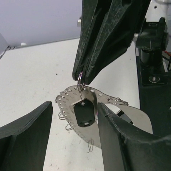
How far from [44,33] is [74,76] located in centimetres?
78.4

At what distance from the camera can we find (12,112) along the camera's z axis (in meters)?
0.55

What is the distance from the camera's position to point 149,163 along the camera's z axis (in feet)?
0.15

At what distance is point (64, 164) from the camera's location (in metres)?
0.38

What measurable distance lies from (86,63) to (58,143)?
33.6 cm

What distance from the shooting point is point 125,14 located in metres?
0.14

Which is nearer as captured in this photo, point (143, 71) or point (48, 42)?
point (143, 71)

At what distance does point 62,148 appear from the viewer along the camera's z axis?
1.340 feet

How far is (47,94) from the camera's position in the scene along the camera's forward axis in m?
0.56

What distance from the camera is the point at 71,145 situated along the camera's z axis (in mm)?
407

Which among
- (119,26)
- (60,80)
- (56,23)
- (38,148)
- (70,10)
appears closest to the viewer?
(38,148)

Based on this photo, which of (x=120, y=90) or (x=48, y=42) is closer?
(x=120, y=90)

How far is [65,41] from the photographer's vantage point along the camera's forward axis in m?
0.77

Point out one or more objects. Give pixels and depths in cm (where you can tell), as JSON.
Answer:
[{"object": "small wire ring", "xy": [80, 80]}, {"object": "black-headed key", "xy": [84, 113], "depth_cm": 15.6}]

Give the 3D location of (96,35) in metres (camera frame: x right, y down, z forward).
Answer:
(0.011, -0.049, 0.154)

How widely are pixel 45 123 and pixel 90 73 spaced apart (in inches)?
2.38

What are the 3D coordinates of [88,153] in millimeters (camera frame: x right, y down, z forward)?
(8, 171, 382)

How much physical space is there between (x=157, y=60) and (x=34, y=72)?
486 millimetres
